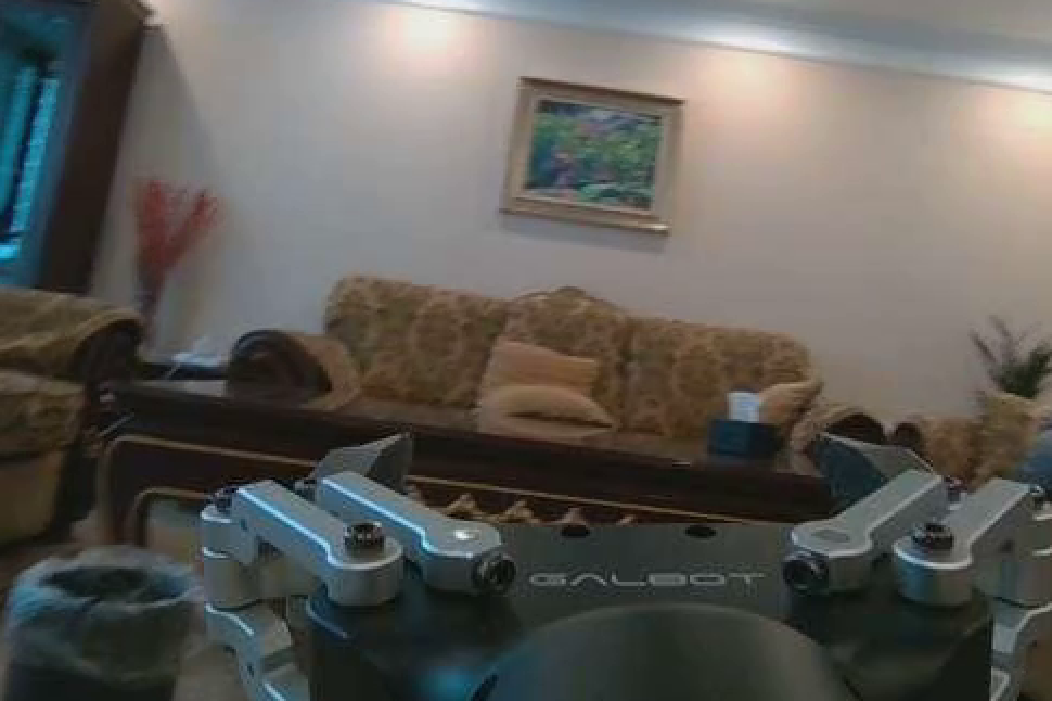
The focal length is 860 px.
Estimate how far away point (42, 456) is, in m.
2.236
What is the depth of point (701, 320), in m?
4.049
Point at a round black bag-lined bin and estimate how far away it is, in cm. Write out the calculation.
Location: (83, 669)
Opposite edges: (7, 652), (179, 672)
Size in pixels = √((179 − 7)² + (672 − 652)²) = 173 px
True size ≈ 21.6 cm
Distance = focal length × true size ÷ size in pixels = 860 × 21.6 ÷ 173 = 107.4 cm
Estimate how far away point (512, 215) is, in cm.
409.8
